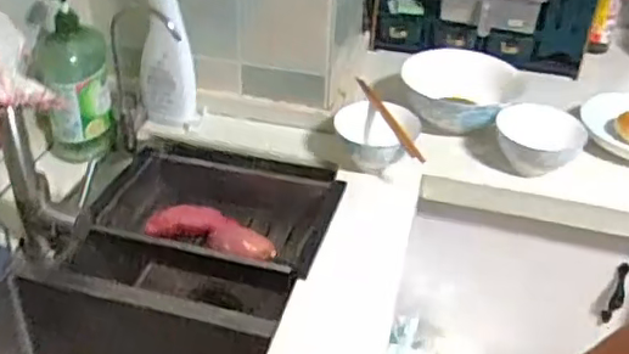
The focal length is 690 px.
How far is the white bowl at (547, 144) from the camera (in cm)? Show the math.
Endpoints: (496, 137), (588, 137)
Real size ~ 13.7 cm
Size in the image = 588 - 496 = 92 px
Distance from the camera = focal length * real size / size in the image = 690 * 13.7 / 92 = 102.8 cm
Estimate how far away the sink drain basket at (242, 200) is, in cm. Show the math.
Endpoints: (100, 195), (326, 231)
Real size ~ 33.9 cm
Size in the image = sqrt((326 - 100)**2 + (231 - 195)**2) = 229 px
Distance from the camera = focal length * real size / size in the image = 690 * 33.9 / 229 = 102.1 cm
